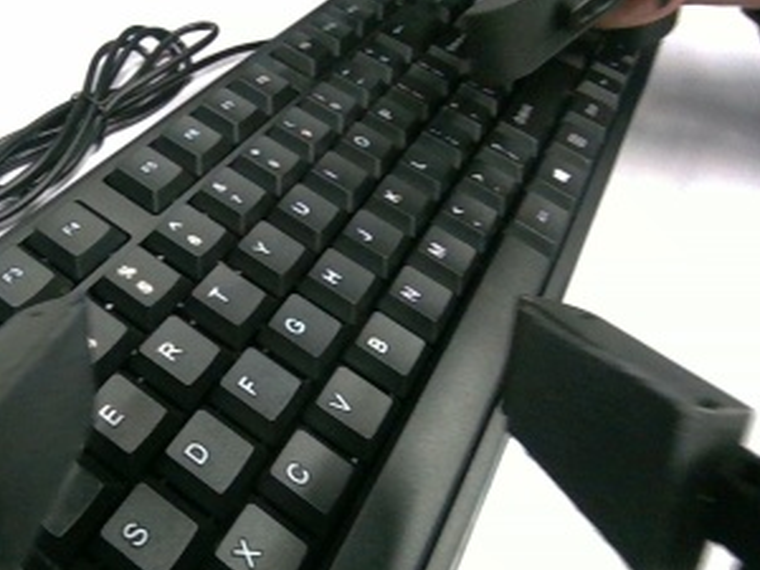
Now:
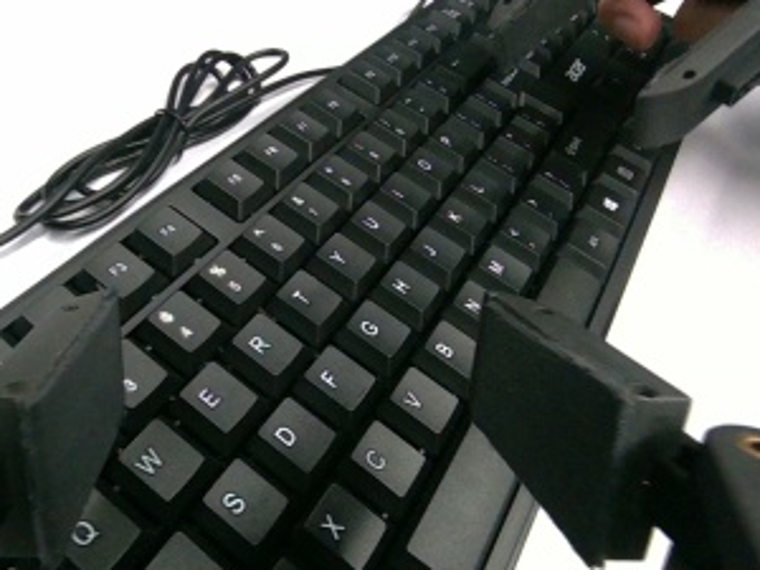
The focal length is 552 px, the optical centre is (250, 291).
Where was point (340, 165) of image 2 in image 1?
[269, 146]
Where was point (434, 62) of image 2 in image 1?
[375, 29]
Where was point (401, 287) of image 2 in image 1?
[332, 278]
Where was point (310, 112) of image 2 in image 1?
[237, 90]
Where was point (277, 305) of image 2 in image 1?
[192, 305]
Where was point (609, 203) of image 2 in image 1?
[560, 175]
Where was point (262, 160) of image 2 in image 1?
[181, 145]
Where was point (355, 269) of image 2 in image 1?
[281, 261]
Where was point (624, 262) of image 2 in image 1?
[576, 236]
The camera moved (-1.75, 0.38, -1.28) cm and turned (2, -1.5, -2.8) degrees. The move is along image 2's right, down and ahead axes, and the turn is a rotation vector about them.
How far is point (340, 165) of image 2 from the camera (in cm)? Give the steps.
In image 1: (269, 146)
Lens distortion: small
With the camera's turn undone = (269, 146) rotated by (-2, 1.5, 2.8) degrees = (290, 168)
Parallax in x = 290 - 340 = -50 px
Pixels from centre = 290 - 250 = 40 px
Depth = (focal length * move right - pixels from centre * move ahead) / parallax = (552 * (-1.75) - 40 * (-1.28)) / (-50) = (-966 - (-51.2)) / (-50) = -914.8 / (-50) = 18.3 cm
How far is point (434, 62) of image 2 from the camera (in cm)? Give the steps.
In image 1: (375, 29)
Lens distortion: small
With the camera's turn undone = (375, 29) rotated by (-2, 1.5, 2.8) degrees = (400, 57)
Parallax in x = 400 - 434 = -34 px
Pixels from centre = 400 - 250 = 150 px
Depth = (focal length * move right - pixels from centre * move ahead) / parallax = (552 * (-1.75) - 150 * (-1.28)) / (-34) = (-966 - (-192)) / (-34) = -774 / (-34) = 22.8 cm
